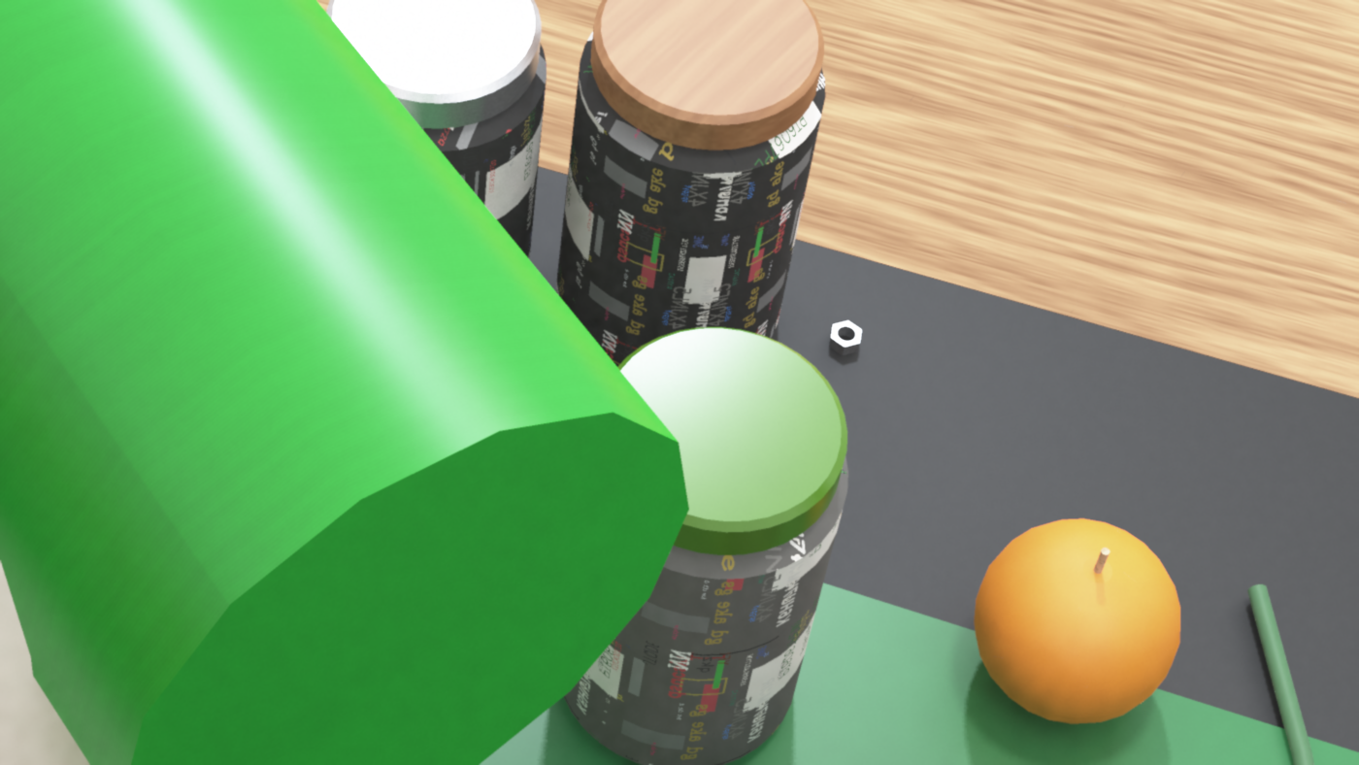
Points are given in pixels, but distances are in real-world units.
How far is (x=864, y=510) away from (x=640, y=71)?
0.166 metres

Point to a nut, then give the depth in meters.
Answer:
[845, 331], 0.932 meters

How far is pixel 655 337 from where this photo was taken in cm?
88.9

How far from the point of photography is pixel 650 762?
819mm

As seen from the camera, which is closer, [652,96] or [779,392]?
[779,392]

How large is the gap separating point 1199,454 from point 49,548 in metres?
0.606

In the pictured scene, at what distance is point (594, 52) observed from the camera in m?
0.829

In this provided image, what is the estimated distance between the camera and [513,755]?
82.6 cm

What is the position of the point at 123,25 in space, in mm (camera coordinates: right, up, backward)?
(-78, 50, -394)

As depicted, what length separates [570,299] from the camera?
0.906m

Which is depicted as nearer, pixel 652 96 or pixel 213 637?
pixel 213 637

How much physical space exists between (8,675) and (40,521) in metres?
0.025

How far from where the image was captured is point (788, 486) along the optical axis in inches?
28.89

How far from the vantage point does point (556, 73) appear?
2.099 metres

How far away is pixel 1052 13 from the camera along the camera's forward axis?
2.189 m

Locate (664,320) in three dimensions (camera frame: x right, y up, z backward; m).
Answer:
(-0.005, 0.019, -0.882)

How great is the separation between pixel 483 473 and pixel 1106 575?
1.568 feet

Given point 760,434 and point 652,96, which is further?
point 652,96
